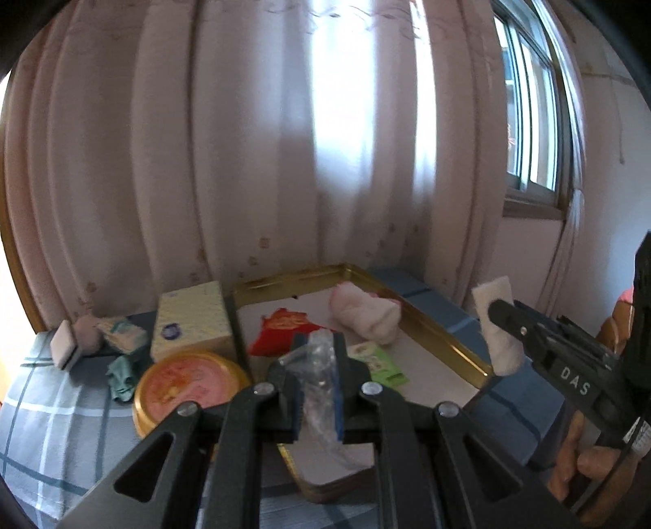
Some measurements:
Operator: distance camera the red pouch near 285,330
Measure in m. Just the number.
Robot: 0.226
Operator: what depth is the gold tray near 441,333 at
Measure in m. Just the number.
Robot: 0.250
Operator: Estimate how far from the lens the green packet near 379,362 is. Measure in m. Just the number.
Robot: 0.229
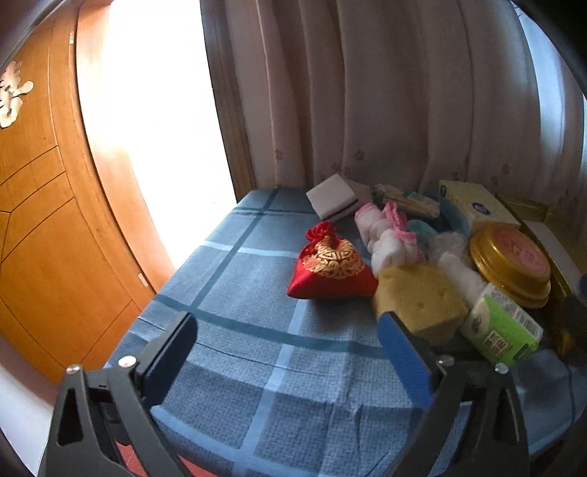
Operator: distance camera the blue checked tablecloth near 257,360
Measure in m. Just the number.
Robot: 0.159
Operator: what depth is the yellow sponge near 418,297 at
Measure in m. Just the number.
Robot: 0.137
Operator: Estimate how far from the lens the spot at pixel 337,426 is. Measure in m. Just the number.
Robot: 0.109
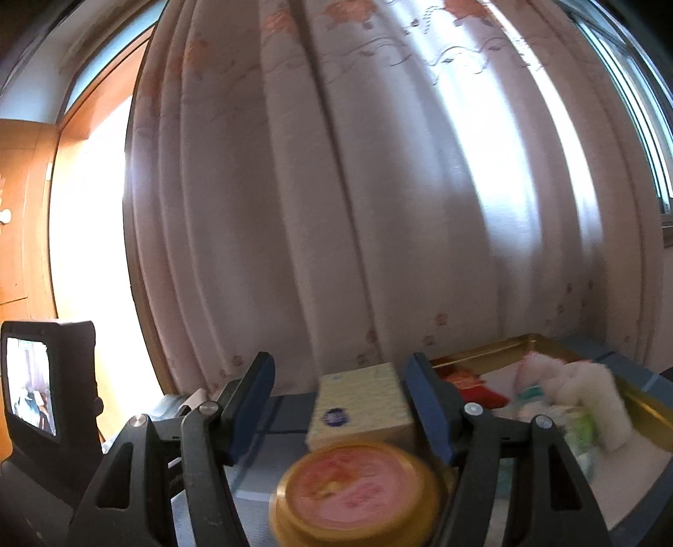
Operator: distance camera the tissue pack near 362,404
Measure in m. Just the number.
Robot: 0.230
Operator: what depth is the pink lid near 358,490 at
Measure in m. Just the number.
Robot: 0.127
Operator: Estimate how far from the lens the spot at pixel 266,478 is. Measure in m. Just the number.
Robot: 0.199
